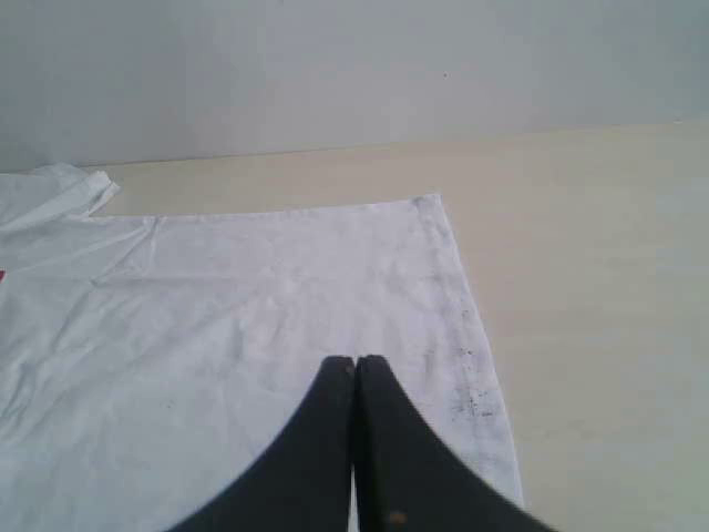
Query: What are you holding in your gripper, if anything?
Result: Nothing that I can see.
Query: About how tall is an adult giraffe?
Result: An adult giraffe is usually about 4.5 to 5.5 metres tall.
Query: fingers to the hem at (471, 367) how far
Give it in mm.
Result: 258 mm
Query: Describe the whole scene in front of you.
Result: A white cloth with some creases lies across the left and middle of a pale tan surface, bunched up at its far left corner. The right side of the surface is bare, and a plain light grey wall stands behind it. A small bit of something red shows at the left edge, and two dark pointed fingers reach in from the bottom.
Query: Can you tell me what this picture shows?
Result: A white cloth is spread over a pale tan surface in front of a plain light wall, with dark gripper fingers in the foreground.
